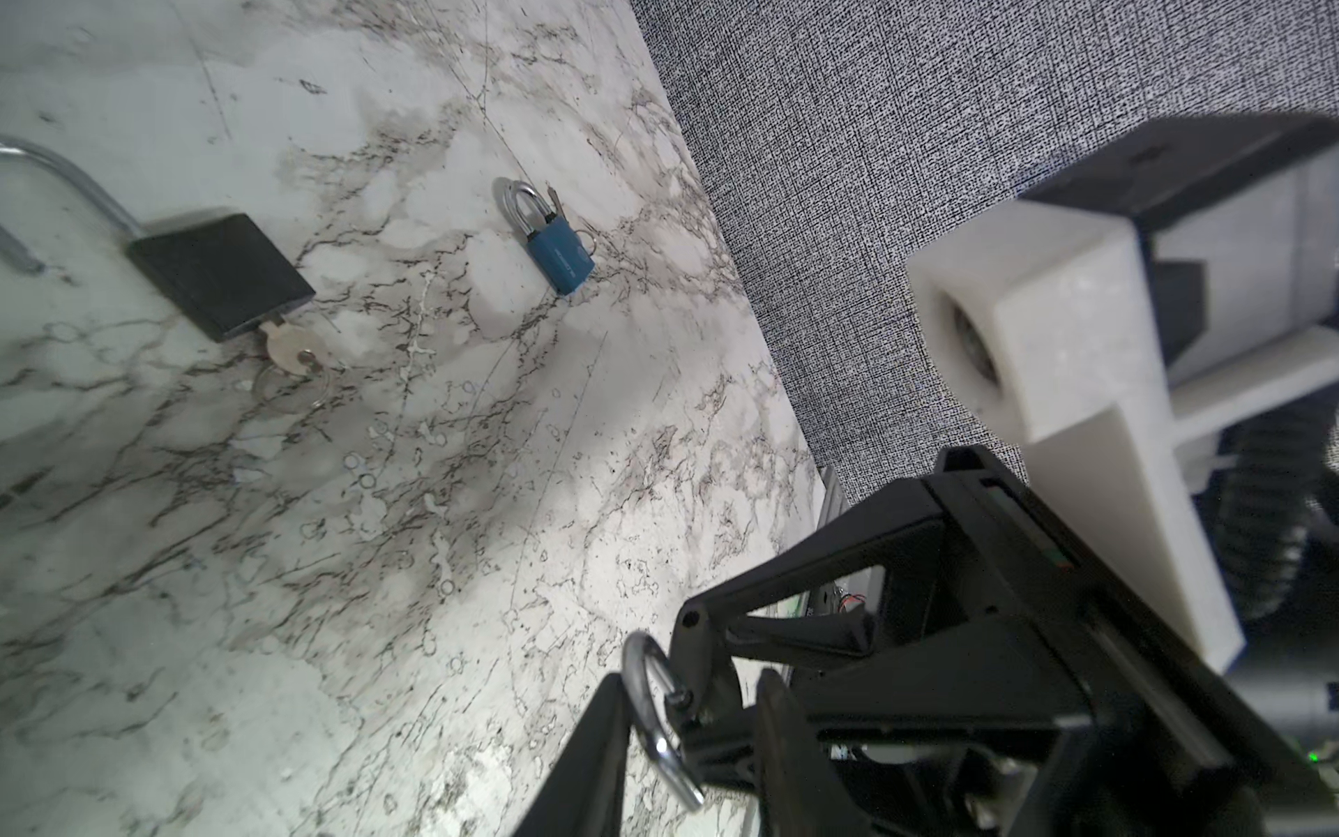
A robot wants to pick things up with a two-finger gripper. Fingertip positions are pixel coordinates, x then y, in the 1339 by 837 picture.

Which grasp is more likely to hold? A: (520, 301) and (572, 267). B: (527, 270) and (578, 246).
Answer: B

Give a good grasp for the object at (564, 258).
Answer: [[508, 264], [575, 225]]

